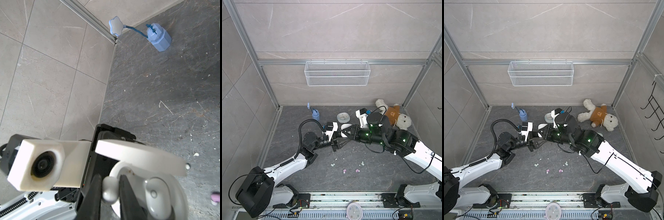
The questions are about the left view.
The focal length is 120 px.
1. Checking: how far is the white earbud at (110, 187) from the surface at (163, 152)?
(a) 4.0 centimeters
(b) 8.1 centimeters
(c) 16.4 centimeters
(a)
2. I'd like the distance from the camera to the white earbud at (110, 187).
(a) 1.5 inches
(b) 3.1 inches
(b)
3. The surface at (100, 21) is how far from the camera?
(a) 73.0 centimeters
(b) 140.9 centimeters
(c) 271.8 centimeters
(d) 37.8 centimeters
(a)
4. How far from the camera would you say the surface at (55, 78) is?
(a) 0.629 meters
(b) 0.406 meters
(a)
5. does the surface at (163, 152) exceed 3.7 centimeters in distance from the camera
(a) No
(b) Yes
(b)
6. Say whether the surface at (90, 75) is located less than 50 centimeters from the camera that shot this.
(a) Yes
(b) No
(b)
